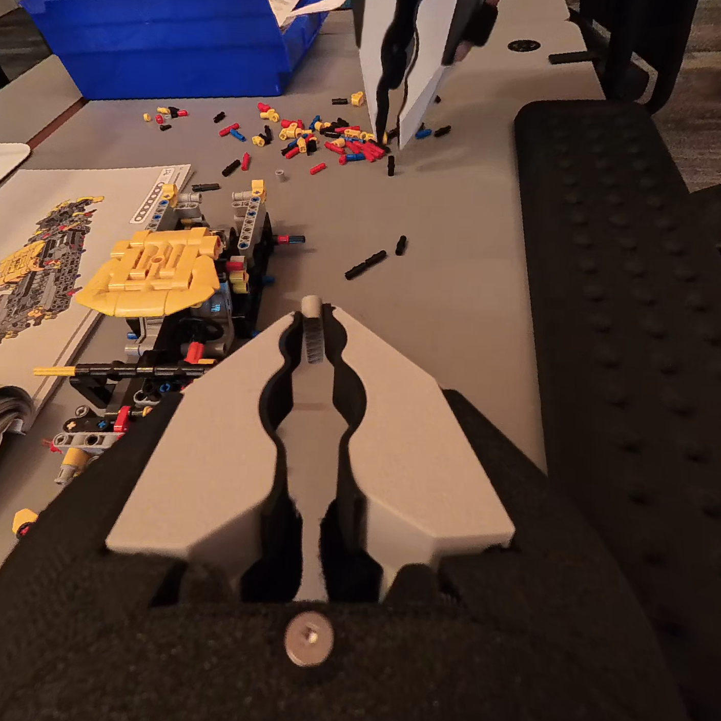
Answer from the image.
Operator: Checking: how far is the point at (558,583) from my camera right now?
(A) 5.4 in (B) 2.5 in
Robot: (B)
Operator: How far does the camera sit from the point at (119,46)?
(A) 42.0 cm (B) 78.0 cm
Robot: (A)
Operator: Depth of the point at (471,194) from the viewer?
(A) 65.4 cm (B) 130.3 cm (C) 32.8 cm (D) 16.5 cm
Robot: (C)
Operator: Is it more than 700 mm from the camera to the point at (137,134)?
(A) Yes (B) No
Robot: (B)
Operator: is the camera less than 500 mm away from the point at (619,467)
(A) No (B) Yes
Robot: (B)
